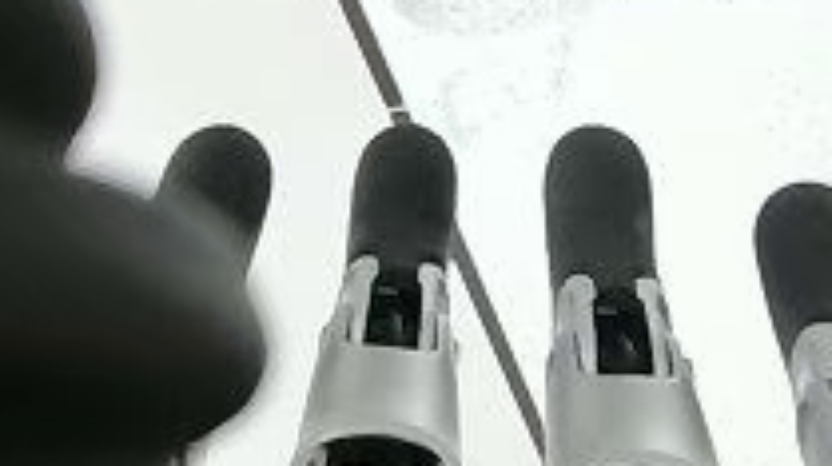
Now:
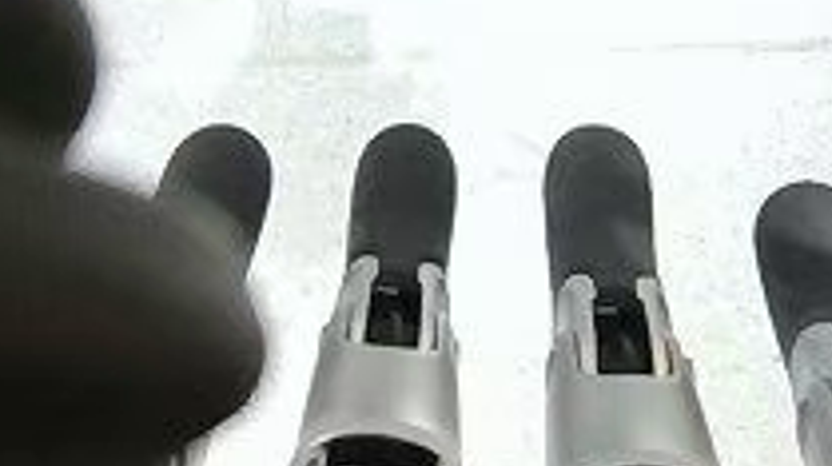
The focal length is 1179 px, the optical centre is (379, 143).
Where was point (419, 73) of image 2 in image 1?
out of view
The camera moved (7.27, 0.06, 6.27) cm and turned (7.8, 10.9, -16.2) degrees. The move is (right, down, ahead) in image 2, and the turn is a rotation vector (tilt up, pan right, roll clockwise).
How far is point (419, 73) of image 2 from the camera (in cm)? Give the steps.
Match in image 1: out of view, so can't triangulate
Estimated depth ≈ 53.3 cm
